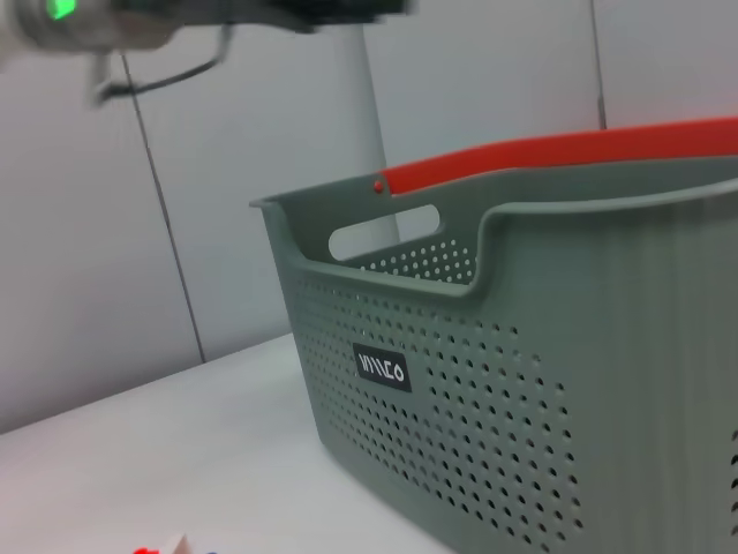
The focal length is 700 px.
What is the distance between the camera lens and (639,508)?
0.259m

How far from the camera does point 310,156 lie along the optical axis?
868mm

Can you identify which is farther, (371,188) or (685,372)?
(371,188)

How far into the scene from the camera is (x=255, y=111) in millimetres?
829

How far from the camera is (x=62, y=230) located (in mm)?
754

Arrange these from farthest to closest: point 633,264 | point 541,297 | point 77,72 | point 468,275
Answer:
1. point 77,72
2. point 468,275
3. point 541,297
4. point 633,264

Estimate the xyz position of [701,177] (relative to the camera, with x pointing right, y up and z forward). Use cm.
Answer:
(20.9, 6.6, 45.3)

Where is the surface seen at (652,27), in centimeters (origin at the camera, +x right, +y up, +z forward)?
(18.4, 16.8, 46.9)

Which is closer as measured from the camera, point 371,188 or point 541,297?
point 541,297

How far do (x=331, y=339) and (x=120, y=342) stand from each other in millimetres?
449

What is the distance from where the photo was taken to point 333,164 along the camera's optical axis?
883 millimetres

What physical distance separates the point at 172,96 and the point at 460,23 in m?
0.337

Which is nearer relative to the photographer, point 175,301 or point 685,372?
point 685,372

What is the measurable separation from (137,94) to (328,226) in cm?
35.7

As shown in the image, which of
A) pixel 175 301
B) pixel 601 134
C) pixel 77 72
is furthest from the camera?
pixel 175 301

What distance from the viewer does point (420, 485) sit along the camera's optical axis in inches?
15.11

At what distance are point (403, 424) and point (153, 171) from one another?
0.528m

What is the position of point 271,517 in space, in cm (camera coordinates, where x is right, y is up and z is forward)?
(-6.7, -15.4, 45.4)

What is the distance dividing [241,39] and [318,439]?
1.603ft

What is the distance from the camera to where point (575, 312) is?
0.828ft

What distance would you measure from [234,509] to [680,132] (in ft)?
1.276

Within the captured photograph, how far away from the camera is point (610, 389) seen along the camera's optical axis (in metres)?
0.253

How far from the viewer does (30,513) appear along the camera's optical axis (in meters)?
0.526
